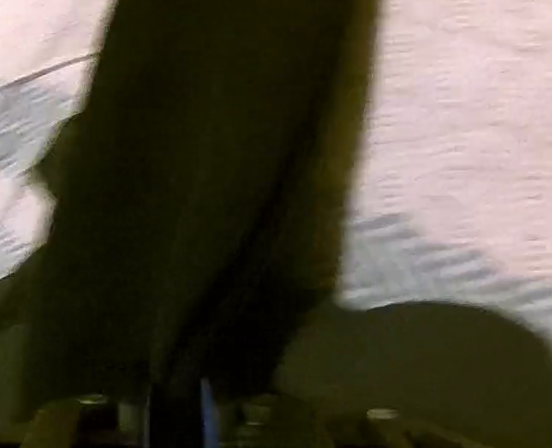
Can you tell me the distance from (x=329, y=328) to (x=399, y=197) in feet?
0.15

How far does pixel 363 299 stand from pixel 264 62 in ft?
0.26

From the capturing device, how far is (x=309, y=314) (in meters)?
0.17

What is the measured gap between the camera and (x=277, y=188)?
173 millimetres

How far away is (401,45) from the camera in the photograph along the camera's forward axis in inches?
6.79

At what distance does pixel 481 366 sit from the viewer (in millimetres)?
145

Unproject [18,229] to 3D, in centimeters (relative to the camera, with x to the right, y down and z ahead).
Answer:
(-13.9, 0.1, 28.0)

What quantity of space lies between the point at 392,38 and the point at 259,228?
0.250ft

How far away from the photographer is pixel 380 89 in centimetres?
17.5

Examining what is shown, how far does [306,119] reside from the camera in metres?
0.18

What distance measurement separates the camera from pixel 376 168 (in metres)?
0.17

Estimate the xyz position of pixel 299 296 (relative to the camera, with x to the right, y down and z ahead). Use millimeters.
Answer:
(7, 23, 176)

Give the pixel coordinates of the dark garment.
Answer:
[225,63]

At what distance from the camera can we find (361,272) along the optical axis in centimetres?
17.0
